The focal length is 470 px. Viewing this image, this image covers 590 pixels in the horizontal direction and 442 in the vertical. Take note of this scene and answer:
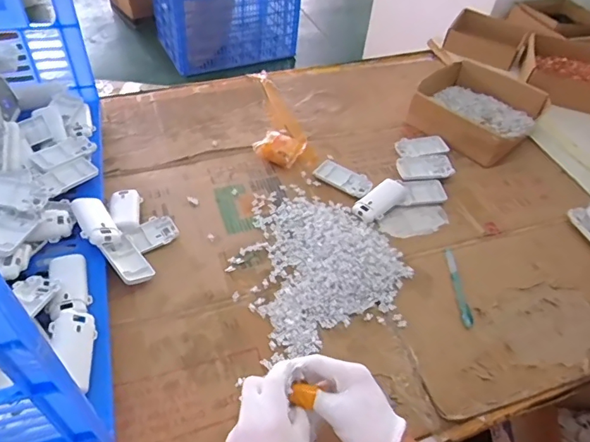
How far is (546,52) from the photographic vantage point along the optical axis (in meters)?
1.009

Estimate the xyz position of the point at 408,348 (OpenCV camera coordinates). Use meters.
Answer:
(0.143, 0.161, 0.595)

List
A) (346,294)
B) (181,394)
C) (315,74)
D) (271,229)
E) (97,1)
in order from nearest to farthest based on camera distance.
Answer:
(181,394) < (346,294) < (271,229) < (315,74) < (97,1)

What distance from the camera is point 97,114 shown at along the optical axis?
0.832m

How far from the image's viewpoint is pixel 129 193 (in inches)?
28.06

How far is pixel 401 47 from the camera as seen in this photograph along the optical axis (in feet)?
4.814

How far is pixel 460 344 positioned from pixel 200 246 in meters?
0.374

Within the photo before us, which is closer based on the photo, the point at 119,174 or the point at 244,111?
the point at 119,174

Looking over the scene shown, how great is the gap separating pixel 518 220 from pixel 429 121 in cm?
23.3

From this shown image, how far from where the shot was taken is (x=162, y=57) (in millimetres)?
2097

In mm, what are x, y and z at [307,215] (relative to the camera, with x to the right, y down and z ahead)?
(18, -9, 711)

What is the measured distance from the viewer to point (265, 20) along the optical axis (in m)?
2.041

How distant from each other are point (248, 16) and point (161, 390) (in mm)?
1833

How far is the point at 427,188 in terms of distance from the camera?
2.521ft

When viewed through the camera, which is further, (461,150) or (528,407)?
(461,150)

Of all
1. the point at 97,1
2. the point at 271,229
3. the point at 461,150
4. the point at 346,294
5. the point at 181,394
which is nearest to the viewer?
the point at 181,394

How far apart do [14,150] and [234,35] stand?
5.081ft

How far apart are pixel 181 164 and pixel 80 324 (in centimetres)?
33.7

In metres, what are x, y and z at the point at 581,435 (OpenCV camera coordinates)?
(0.505, 0.379, 0.837)

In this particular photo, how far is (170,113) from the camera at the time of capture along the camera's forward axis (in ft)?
2.878

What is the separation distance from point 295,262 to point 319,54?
1.679 meters

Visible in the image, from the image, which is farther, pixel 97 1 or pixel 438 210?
pixel 97 1

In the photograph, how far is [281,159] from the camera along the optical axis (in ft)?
2.515
